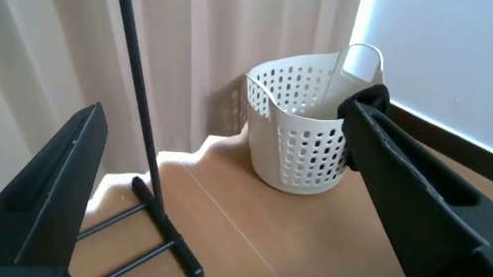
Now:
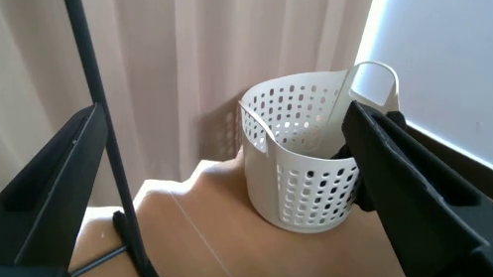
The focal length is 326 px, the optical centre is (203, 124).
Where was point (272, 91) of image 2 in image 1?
[273, 72]
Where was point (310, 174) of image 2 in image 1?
[306, 134]
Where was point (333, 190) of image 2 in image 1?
[326, 150]
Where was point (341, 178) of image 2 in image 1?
[333, 138]
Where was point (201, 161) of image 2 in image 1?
[209, 136]
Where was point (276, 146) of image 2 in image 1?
[277, 109]
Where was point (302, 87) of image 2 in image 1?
[299, 69]
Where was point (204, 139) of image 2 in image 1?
[213, 115]
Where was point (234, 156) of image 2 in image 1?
[239, 132]
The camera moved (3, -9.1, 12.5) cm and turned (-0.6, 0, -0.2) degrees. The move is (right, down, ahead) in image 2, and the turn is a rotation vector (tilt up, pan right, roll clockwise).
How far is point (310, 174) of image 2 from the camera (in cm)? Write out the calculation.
Same point in image 1: (306, 134)
Lens distortion: small
With the camera's turn undone = (306, 134) rotated by (0.6, 0, 0.2) degrees = (306, 131)
Shift in y = 131 - 174 = -43 px
Pixels from centre = 131 - 124 = 7 px
Depth = (focal length * move down - pixels from centre * move ahead) / shift = (326 * (-9.1) - 7 * 12.5) / (-43) = (-2966.6 - 87.5) / (-43) = -3054.1 / (-43) = 71.0 cm
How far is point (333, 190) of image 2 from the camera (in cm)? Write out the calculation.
Same point in image 1: (326, 150)
Lens distortion: small
With the camera's turn undone = (326, 150) rotated by (0.6, 0, 0.2) degrees = (326, 147)
Shift in y = 147 - 190 = -43 px
Pixels from centre = 147 - 124 = 23 px
Depth = (focal length * move down - pixels from centre * move ahead) / shift = (326 * (-9.1) - 23 * 12.5) / (-43) = (-2966.6 - 287.5) / (-43) = -3254.1 / (-43) = 75.7 cm
